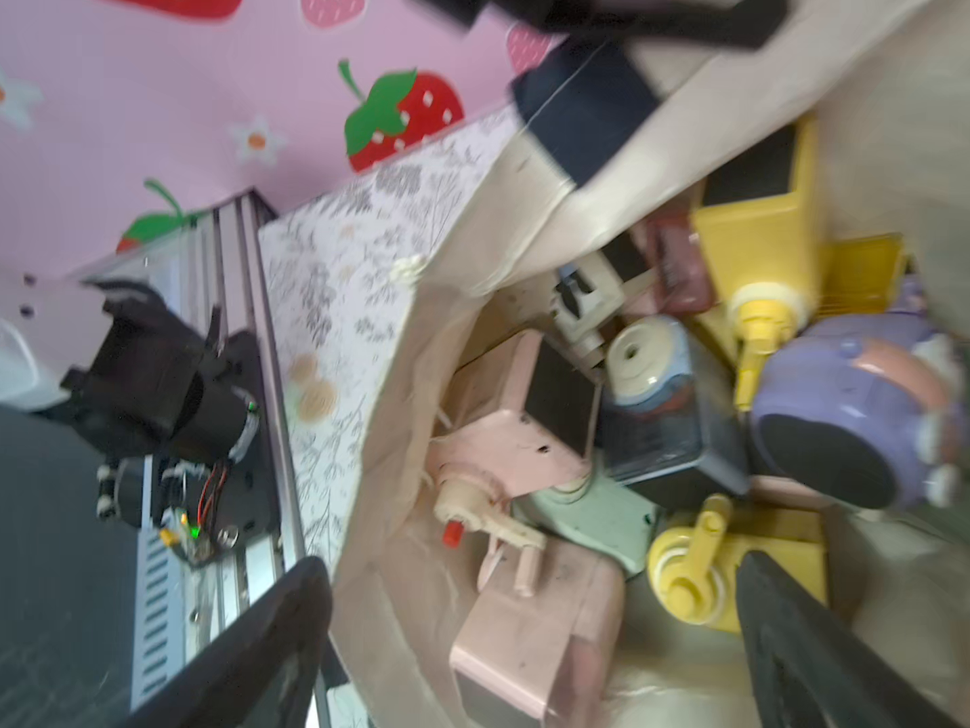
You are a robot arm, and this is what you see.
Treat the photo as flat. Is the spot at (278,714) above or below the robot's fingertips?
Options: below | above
below
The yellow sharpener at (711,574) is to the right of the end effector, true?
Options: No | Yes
Yes
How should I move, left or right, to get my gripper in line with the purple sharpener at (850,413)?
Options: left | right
right
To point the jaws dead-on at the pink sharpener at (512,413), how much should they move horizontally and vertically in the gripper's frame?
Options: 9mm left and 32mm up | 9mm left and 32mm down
9mm left and 32mm down
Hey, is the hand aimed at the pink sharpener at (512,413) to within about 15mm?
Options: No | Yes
No
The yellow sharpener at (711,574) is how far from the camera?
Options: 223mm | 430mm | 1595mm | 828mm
223mm
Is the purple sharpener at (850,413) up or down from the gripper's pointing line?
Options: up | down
down
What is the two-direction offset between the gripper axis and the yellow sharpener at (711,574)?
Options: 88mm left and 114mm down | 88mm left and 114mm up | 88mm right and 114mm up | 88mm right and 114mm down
88mm right and 114mm down
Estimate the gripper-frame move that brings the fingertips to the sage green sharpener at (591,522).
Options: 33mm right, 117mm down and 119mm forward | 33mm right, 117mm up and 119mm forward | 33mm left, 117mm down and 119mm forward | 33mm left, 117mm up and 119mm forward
33mm right, 117mm down and 119mm forward
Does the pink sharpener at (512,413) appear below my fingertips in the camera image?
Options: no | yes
no
